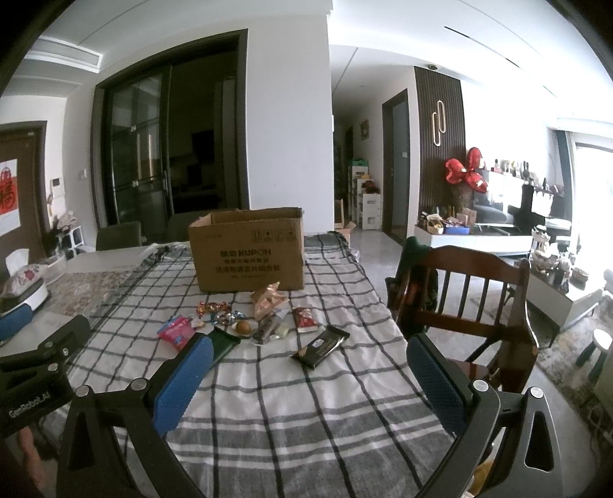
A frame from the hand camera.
- the desk at pixel (291, 414) or the snacks at pixel (243, 328) farther away: The snacks.
- the surface at (358, 271) or the surface at (144, 207) farther away: The surface at (144, 207).
- far object the surface at (485, 416) vs the surface at (470, 186): The surface at (470, 186).
